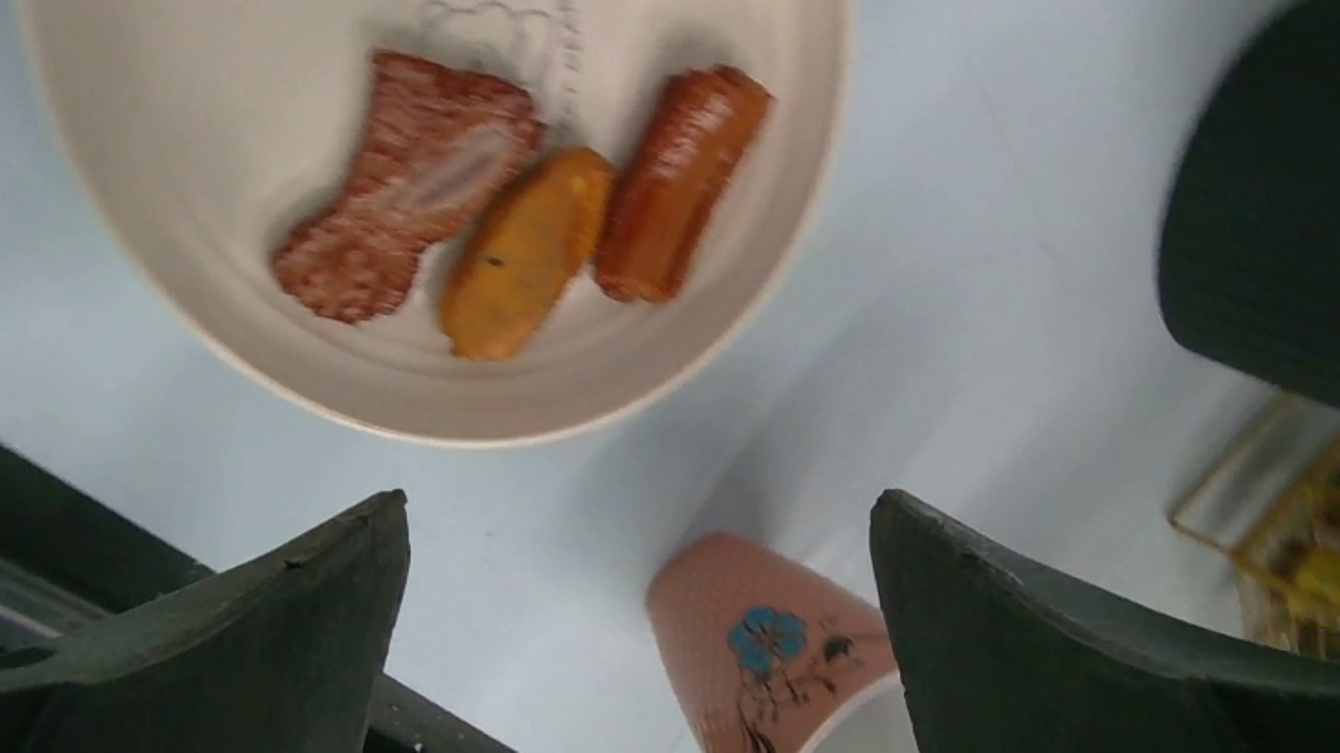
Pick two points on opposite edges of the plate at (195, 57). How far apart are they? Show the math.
Real span: about 18.7 cm
Opposite edges: (96, 204), (812, 204)
Span in the image = 812 - 96 = 716 px
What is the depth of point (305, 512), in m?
0.237
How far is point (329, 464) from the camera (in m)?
0.235
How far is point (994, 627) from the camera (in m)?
0.095
